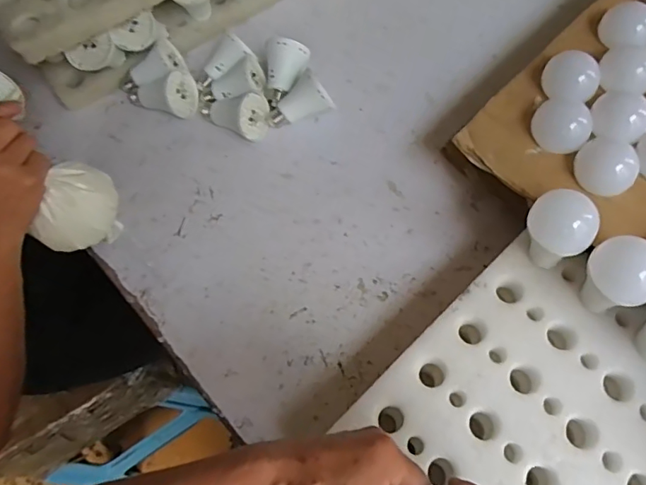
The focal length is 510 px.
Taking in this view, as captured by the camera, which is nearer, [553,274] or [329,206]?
[553,274]

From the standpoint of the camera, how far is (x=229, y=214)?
0.704 meters

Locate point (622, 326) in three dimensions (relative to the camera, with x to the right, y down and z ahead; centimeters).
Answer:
(31.7, 8.9, 51.1)

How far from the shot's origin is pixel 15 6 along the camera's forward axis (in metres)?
0.714

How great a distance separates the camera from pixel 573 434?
1.672ft

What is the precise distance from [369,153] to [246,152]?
0.571ft

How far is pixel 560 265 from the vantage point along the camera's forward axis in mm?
539

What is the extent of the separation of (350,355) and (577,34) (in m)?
0.491

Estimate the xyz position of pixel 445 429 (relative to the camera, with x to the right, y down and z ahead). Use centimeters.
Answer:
(12.1, 18.3, 49.5)

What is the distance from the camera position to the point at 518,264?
1.792 feet

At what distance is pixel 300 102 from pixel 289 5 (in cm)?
21.8

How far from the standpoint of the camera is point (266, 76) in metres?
0.753

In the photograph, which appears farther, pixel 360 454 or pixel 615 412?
pixel 615 412

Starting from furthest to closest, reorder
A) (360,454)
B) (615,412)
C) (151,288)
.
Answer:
1. (151,288)
2. (615,412)
3. (360,454)

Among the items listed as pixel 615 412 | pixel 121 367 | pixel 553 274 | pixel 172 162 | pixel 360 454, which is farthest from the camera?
pixel 121 367

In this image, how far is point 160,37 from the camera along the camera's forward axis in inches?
29.91

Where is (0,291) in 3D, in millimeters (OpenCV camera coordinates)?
(-299, 45, 512)

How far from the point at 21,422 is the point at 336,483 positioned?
29.11 inches

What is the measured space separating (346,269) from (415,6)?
44.8 cm

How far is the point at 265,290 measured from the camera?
2.154 ft

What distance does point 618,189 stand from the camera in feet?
1.731

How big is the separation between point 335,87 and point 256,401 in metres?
0.445
